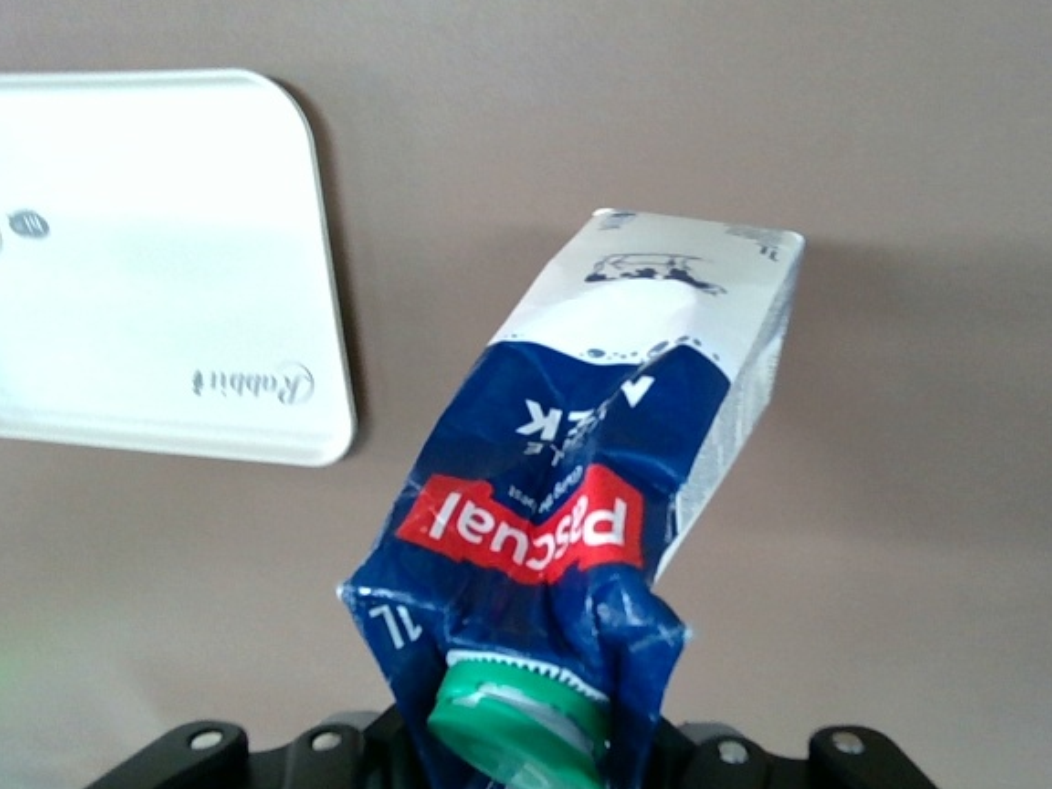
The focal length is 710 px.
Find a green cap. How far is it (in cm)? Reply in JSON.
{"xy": [530, 731], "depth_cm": 9.8}
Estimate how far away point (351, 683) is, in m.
0.53
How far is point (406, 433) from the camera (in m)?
0.43
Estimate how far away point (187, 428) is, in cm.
46.2
